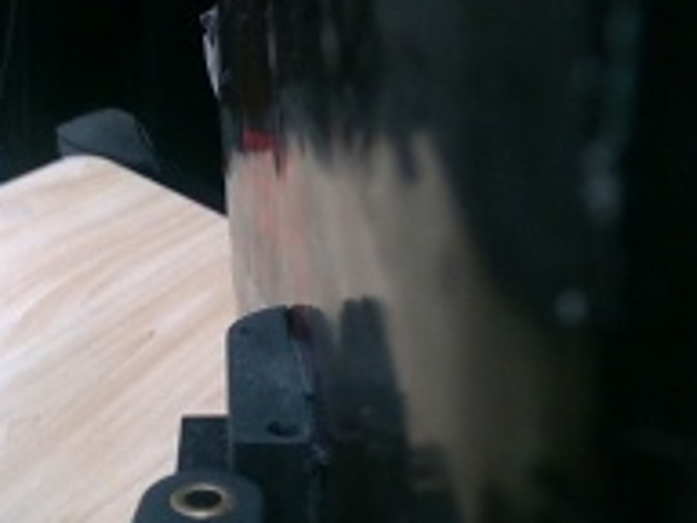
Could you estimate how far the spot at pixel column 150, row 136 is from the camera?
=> Somewhere near 1.516 metres.
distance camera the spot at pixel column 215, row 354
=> I'd estimate 0.438 metres.
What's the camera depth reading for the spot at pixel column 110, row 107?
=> Roughly 1.572 metres from the viewpoint.
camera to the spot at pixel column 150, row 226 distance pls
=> Roughly 0.531 metres from the viewpoint.
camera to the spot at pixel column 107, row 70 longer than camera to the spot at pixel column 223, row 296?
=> Yes
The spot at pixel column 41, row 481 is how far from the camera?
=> Somewhere near 0.336 metres.
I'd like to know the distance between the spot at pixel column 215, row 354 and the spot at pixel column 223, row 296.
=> It comes to 0.057 metres.
